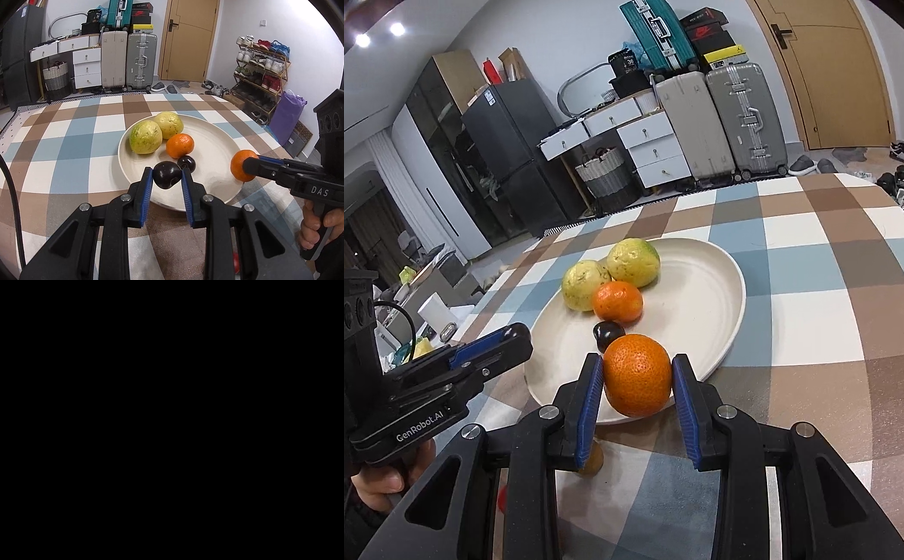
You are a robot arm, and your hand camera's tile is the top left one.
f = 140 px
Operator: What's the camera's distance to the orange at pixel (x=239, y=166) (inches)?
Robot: I'd say 6 inches.
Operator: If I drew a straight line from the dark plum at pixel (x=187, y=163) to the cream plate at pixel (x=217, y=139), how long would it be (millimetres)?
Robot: About 110 millimetres, straight-line.
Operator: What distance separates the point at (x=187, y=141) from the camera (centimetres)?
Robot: I'd say 19 centimetres.
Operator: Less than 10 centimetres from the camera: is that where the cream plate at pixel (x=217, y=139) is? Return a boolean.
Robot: False
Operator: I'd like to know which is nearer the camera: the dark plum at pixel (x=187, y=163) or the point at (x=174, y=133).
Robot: Looks like the dark plum at pixel (x=187, y=163).
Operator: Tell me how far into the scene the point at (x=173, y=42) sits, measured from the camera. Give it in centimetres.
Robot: That's 177 centimetres.
